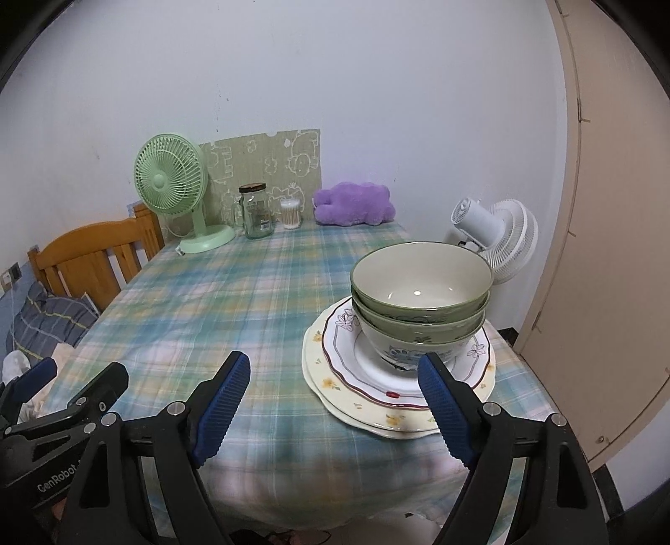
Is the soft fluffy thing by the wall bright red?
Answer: No, it's purple.
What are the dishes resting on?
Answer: A table with a plaid cloth.
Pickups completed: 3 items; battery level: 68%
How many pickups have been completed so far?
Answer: So far, 3 items have been picked up.
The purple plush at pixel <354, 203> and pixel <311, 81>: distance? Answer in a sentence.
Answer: The Euclidean distance from the purple plush at pixel <354, 203> to pixel <311, 81> measures 394 millimetres.
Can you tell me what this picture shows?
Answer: A gripper's two jaws reach toward a cloth-covered table holding stacked bowls and plates, with two fans, a glass jar and a fluffy purple item also in view.
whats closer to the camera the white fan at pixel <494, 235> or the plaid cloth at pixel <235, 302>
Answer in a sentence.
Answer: Between the plaid cloth at pixel <235, 302> and the white fan at pixel <494, 235>, the nearer to the camera turns out to be the plaid cloth.
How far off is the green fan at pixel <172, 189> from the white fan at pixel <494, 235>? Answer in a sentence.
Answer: The Euclidean distance from the white fan at pixel <494, 235> to the green fan at pixel <172, 189> measures 868 millimetres.
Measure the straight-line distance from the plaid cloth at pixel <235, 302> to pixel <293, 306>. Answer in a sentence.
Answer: Taking depth into account, the plaid cloth at pixel <235, 302> and pixel <293, 306> are 104 millimetres apart.
